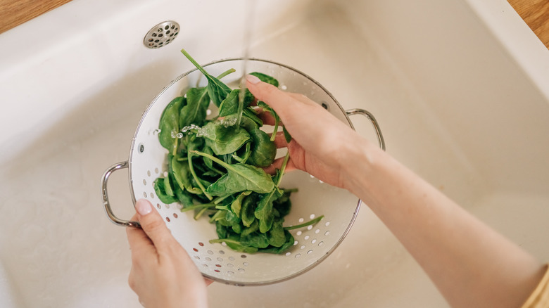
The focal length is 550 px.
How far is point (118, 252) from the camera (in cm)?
68.0
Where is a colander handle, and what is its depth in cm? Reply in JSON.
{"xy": [106, 197], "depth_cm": 56.0}
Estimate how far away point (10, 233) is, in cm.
66.9
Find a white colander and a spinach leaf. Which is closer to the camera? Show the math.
White colander: pixel (203, 230), depth ≈ 63.5 cm
Spinach leaf: pixel (239, 178), depth ≈ 57.4 cm
Depths: 57.4 < 63.5
Closer to the camera: spinach leaf
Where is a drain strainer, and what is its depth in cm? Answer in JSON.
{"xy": [161, 34], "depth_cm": 64.1}
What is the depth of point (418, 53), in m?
0.731
